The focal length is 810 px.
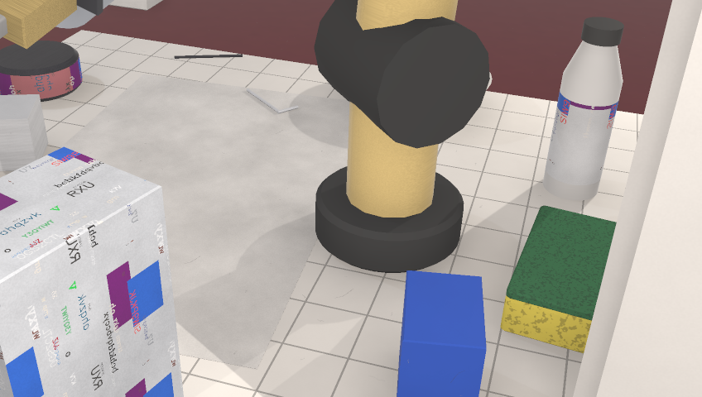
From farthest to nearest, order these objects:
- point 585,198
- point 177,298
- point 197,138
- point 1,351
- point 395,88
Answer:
point 197,138 → point 585,198 → point 177,298 → point 395,88 → point 1,351

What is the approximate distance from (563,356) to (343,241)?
0.558ft

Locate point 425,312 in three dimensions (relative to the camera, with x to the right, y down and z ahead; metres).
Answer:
(0.041, 0.063, 0.447)

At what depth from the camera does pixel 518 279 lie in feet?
1.732

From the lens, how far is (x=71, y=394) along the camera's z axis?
13.75 inches

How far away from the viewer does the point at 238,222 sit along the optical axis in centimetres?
63.3

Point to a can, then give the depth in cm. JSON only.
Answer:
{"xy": [40, 69], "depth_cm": 78.6}

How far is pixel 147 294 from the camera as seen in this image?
1.223ft

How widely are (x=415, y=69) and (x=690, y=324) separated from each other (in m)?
0.284

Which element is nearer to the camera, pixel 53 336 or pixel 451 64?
pixel 53 336

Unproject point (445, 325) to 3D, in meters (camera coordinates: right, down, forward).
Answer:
(0.051, 0.069, 0.438)

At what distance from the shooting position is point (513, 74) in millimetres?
2636

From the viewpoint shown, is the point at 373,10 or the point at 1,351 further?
the point at 373,10

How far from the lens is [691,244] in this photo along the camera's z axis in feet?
0.800

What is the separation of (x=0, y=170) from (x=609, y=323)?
0.568m

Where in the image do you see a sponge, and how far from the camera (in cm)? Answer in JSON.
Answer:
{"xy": [558, 278], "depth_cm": 53.0}

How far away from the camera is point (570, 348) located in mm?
520

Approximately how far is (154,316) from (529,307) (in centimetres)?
24.7

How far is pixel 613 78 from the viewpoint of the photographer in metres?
0.626
